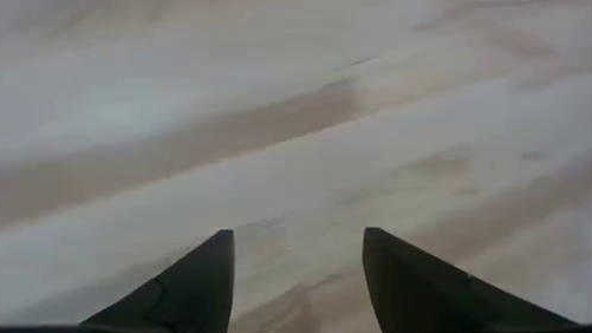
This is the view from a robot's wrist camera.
**Need the closer of the surface at <290, 160> and the surface at <411, 19> to the camera.**
Checking the surface at <290, 160> against the surface at <411, 19>, the one with less depth is the surface at <290, 160>.

**Which one is farther, camera-wise: the surface at <50, 142> or the surface at <584, 304>?**
Between the surface at <50, 142> and the surface at <584, 304>, the more distant from the lens is the surface at <584, 304>.

**Which sits in front relative to the camera, the surface at <451, 321> or the surface at <524, 245>?**
Of the surface at <451, 321> and the surface at <524, 245>, nearest the camera position is the surface at <451, 321>.

